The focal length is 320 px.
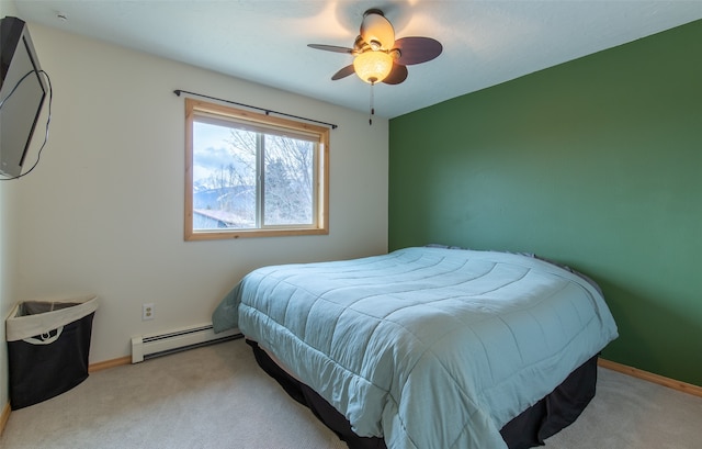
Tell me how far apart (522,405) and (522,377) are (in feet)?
0.36

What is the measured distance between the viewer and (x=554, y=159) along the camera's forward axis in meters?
2.62

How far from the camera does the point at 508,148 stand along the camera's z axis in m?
2.90

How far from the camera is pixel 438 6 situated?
1842 millimetres

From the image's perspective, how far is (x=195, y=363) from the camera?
2332 mm

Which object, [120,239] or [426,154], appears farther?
[426,154]

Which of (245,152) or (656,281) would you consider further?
(245,152)

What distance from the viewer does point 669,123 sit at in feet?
6.91

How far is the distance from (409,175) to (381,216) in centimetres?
62

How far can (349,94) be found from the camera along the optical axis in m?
3.20

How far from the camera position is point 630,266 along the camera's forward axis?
7.41 feet

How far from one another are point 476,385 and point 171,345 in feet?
7.62

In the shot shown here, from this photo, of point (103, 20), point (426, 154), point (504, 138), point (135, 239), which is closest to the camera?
point (103, 20)

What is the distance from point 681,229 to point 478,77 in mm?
1845

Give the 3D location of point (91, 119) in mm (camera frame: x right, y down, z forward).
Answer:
(-1821, -739, 2213)

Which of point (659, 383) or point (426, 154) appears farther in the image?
point (426, 154)

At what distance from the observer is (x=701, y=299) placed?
200 centimetres

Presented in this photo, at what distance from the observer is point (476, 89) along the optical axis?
10.1 feet

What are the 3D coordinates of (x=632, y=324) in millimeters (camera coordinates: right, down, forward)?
(2015, 715, 2258)

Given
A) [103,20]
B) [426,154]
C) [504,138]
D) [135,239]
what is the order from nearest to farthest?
1. [103,20]
2. [135,239]
3. [504,138]
4. [426,154]

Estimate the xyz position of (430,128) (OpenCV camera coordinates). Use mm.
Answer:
(891, -1069, 3531)

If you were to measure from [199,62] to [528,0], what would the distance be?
236 centimetres

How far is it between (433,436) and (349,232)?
272 cm
